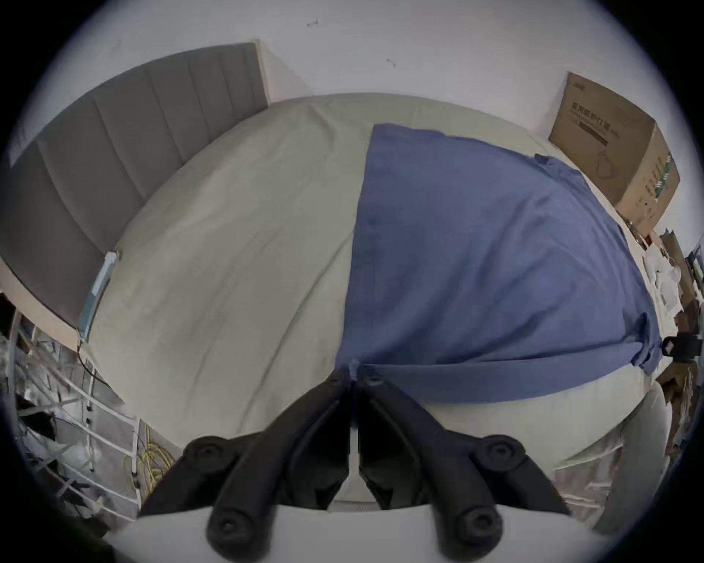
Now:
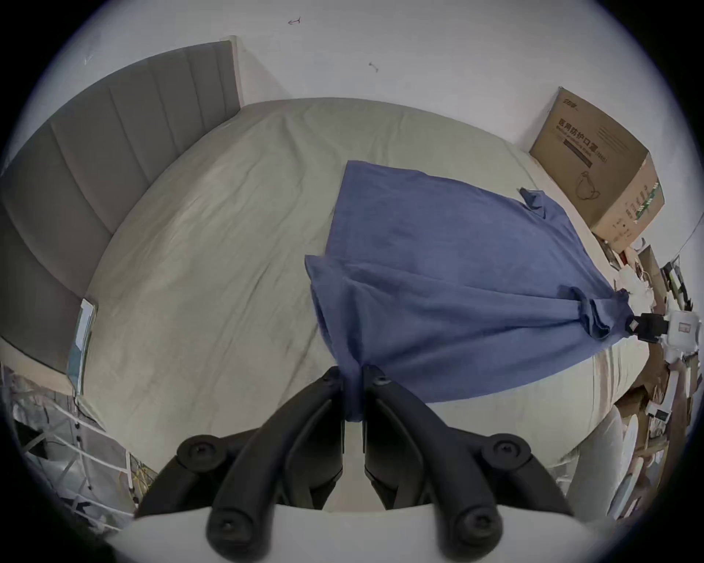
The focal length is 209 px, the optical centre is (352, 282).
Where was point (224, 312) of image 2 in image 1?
[252, 232]
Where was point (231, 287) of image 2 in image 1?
[262, 212]
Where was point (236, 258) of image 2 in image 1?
[269, 192]
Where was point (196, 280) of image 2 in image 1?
[227, 212]
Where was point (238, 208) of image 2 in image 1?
[273, 161]
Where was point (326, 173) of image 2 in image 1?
[355, 136]
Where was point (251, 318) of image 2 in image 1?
[281, 233]
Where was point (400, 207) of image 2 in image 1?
[427, 156]
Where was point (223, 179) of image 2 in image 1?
[257, 146]
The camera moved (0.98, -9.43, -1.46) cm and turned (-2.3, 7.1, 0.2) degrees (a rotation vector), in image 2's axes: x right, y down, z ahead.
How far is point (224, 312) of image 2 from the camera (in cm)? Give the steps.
Same point in image 1: (252, 232)
Lens distortion: too large to triangulate
Estimated depth ≈ 20.1 cm
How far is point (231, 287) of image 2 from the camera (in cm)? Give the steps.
Same point in image 1: (262, 212)
Lens distortion: too large to triangulate
Estimated depth ≈ 21.5 cm
